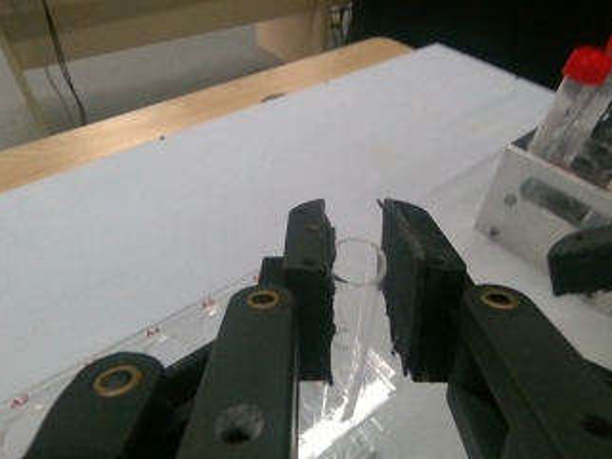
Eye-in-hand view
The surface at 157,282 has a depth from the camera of 272 mm.
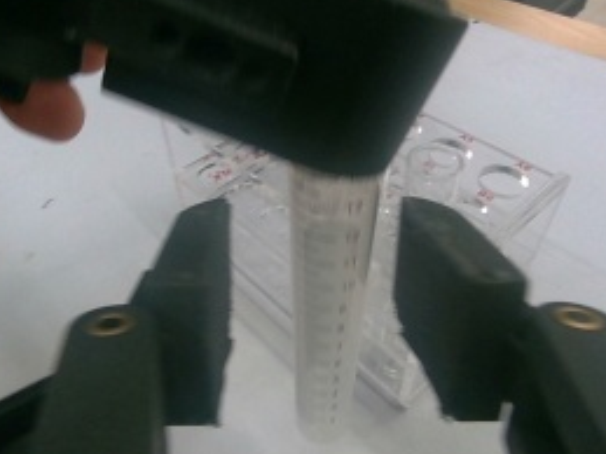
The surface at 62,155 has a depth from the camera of 323 mm.
